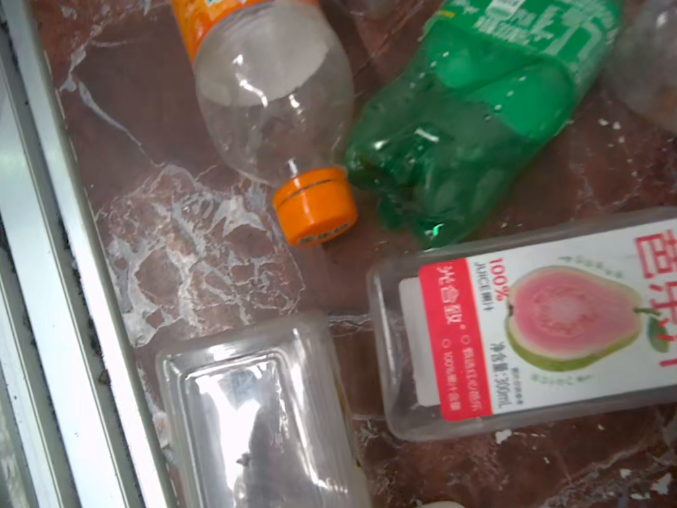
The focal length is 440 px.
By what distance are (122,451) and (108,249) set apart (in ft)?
0.297

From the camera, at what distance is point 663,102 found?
0.587 ft

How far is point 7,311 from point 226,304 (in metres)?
0.109

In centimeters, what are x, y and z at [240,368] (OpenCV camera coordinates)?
(-3.1, 3.4, 13.7)

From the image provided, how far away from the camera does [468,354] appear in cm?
15.0

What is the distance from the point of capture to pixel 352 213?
0.561 ft

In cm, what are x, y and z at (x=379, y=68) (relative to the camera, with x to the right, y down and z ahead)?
(1.9, -8.0, 22.1)

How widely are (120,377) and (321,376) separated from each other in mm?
116

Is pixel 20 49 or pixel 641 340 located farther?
pixel 20 49

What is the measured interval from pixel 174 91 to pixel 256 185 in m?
0.061

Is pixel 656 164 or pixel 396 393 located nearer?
pixel 396 393

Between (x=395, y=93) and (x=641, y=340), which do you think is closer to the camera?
(x=641, y=340)

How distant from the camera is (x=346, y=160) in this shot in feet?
0.580

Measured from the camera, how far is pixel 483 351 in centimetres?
15.0

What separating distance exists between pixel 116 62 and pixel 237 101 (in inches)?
4.13

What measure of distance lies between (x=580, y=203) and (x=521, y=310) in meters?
0.080

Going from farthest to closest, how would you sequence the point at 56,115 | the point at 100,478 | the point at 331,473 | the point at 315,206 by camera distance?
the point at 56,115 > the point at 100,478 > the point at 315,206 > the point at 331,473

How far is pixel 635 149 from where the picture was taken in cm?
20.6

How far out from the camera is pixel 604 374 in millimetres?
147

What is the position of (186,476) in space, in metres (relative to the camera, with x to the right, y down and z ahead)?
(-0.050, 0.068, 0.138)

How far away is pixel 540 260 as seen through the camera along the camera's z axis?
15.4 centimetres

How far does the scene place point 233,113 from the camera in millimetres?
168

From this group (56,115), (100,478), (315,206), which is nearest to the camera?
(315,206)
